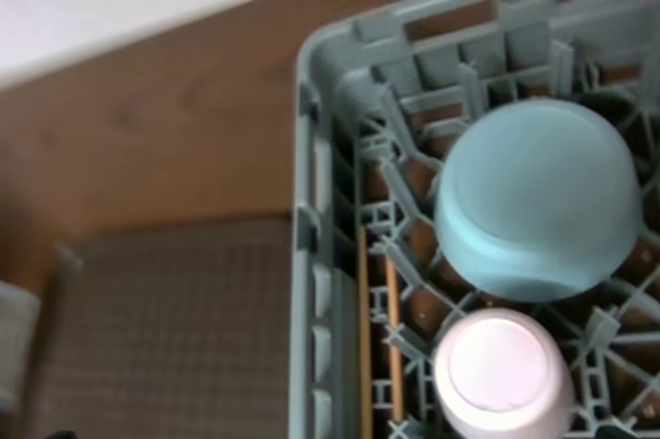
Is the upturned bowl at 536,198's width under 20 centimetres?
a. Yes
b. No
a
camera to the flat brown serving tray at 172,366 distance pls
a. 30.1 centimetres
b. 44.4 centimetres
b
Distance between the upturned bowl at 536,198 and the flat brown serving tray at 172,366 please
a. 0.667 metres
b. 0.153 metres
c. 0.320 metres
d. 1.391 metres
c
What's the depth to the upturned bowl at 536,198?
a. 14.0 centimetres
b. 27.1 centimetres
b
